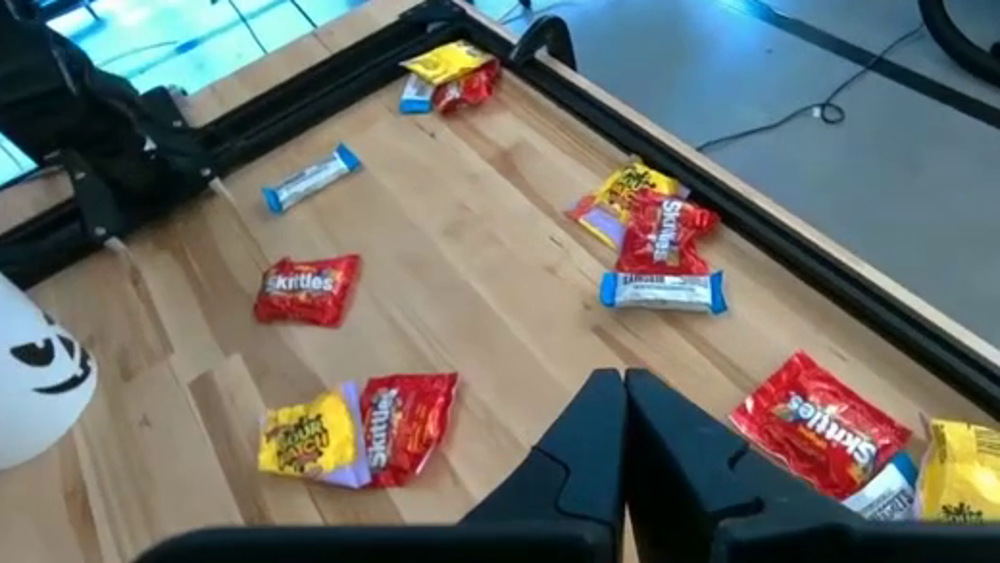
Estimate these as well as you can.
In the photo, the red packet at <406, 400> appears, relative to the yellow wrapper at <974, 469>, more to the left.
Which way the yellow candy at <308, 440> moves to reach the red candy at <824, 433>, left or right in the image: right.
